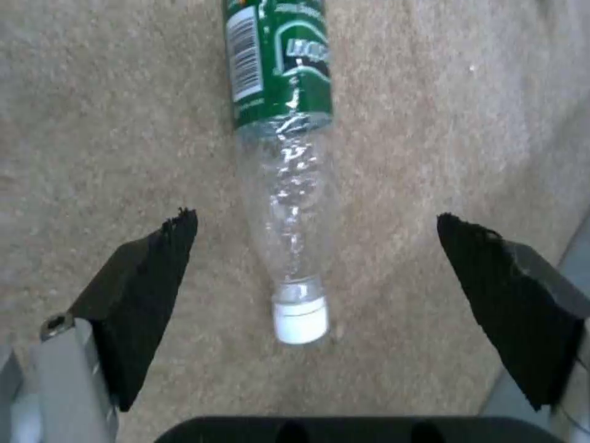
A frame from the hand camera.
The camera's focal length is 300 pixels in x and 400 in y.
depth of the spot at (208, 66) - 18.5 centimetres
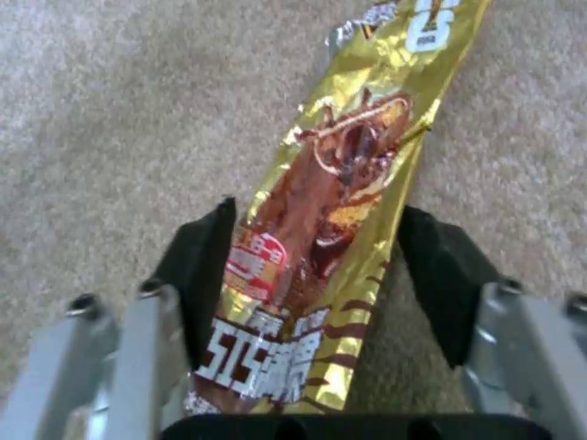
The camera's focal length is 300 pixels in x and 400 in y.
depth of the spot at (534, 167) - 12.7 centimetres
